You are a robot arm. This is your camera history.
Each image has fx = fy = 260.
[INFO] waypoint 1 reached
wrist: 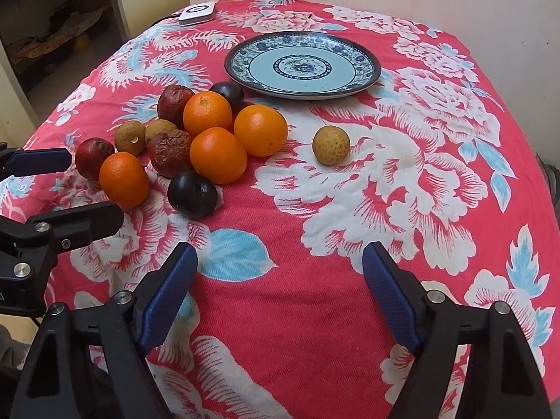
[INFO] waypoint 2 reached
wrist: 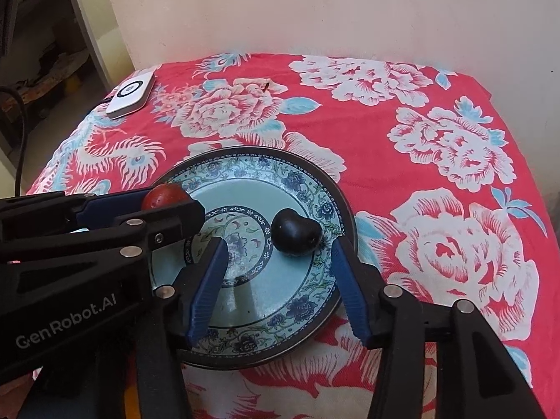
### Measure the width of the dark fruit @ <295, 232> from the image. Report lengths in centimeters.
2.8 centimetres

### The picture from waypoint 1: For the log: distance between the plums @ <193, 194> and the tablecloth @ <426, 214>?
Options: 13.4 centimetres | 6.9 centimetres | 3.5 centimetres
13.4 centimetres

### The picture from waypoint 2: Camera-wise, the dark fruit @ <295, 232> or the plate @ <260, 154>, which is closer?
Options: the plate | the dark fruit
the dark fruit

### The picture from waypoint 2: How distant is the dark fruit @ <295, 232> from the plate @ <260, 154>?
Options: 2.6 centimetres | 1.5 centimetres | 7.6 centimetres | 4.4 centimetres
7.6 centimetres

